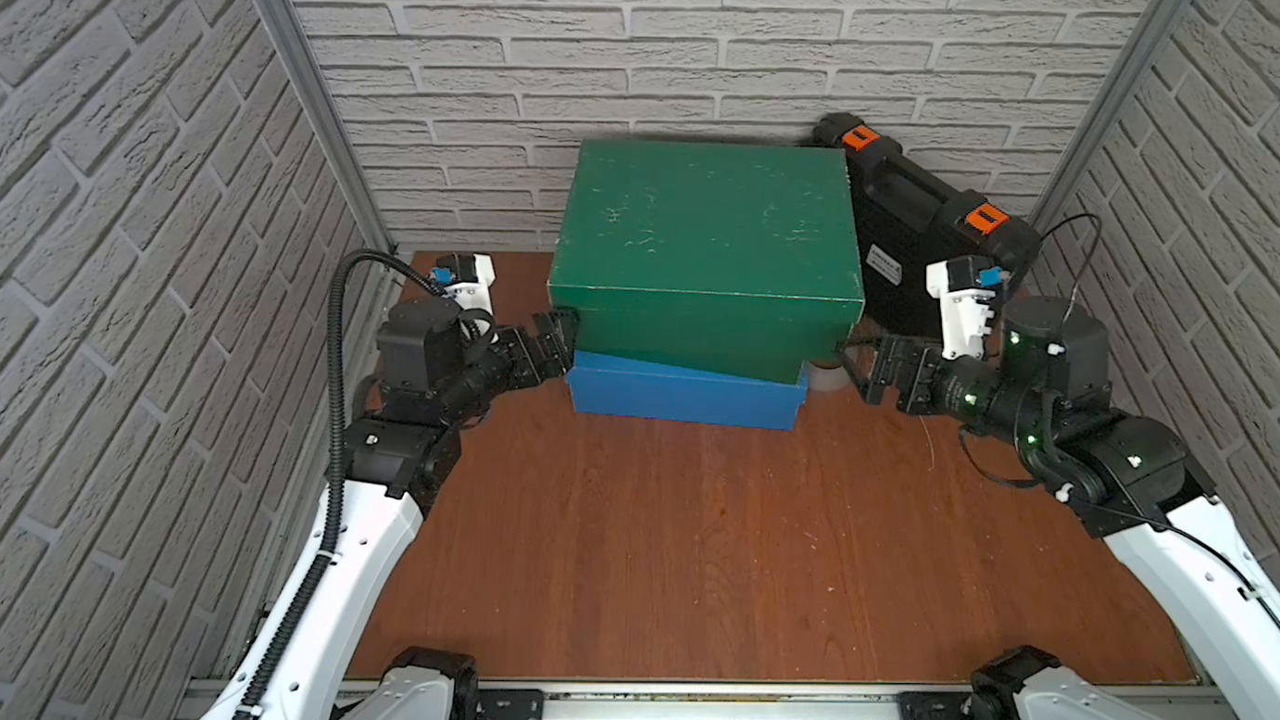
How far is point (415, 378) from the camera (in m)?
0.538
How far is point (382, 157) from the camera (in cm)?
112.2
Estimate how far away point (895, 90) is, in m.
1.030
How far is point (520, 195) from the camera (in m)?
1.171
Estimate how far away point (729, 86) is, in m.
1.027
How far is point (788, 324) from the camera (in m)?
0.734
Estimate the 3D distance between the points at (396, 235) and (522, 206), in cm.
25.5
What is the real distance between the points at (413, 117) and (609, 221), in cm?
49.1
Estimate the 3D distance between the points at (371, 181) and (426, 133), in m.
0.151
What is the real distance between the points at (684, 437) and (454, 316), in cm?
51.4
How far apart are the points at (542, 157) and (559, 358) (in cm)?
56.4
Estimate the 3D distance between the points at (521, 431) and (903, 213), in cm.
65.0
